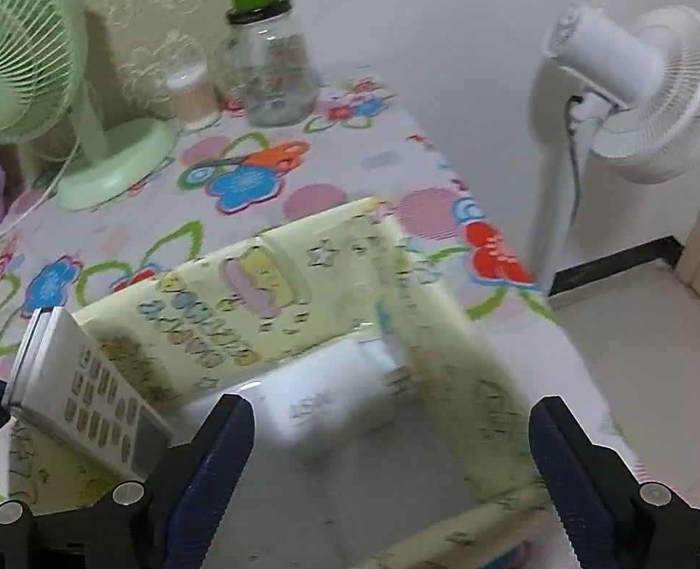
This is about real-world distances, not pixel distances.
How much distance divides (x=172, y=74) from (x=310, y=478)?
0.497 metres

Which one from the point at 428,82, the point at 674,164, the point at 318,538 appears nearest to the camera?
the point at 318,538

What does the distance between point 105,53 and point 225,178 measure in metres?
0.298

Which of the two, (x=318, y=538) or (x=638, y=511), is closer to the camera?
(x=638, y=511)

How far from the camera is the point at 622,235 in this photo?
1043 mm

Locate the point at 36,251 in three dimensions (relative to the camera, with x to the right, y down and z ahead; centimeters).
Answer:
(-35.5, -3.7, 41.4)

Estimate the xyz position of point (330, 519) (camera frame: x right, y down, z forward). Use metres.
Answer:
(-0.011, 0.111, 0.193)

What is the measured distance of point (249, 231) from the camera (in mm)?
361

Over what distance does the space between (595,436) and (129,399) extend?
0.234 meters

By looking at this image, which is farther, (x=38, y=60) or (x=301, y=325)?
(x=38, y=60)

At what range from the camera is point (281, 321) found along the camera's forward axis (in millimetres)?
225

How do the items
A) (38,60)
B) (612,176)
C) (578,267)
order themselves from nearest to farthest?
(38,60), (612,176), (578,267)

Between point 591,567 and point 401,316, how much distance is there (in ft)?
0.473

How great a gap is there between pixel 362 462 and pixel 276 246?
0.368ft

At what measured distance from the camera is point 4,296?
1.219ft

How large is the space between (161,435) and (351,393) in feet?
0.333

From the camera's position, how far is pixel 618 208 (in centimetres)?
96.0

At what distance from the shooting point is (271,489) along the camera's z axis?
0.680 feet

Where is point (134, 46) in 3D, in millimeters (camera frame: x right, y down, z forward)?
(-293, -312, 487)

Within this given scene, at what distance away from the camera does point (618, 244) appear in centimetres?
106.5

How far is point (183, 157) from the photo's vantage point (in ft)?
1.553

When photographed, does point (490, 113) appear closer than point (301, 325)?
No

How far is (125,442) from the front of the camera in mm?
174
